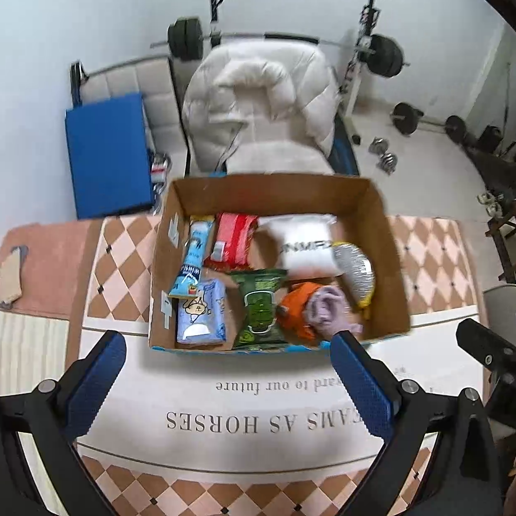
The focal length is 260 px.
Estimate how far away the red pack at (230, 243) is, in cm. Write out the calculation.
Actual size ≈ 9.8 cm
Opposite edges: (226, 271), (235, 213)
Size in the image = √((235 − 226)² + (271 − 213)²) = 59 px
Distance from the camera = focal length × actual size ÷ size in the image = 260 × 9.8 ÷ 59 = 43.2 cm
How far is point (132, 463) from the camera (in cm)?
29.7
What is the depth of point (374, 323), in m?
0.354
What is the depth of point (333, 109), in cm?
80.2
